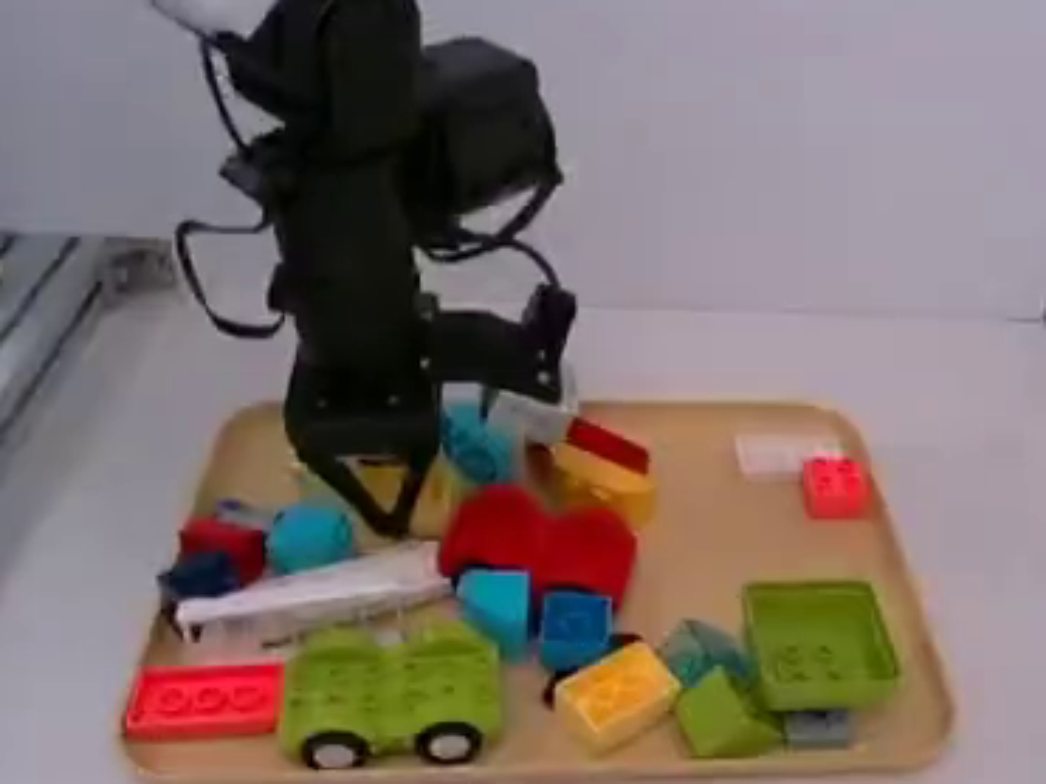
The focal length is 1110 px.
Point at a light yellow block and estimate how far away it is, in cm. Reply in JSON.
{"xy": [621, 695], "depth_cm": 49.9}
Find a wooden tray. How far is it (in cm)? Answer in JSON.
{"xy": [728, 531], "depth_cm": 61.9}
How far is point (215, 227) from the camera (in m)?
0.715
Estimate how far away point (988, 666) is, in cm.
56.3
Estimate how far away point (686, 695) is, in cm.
50.6
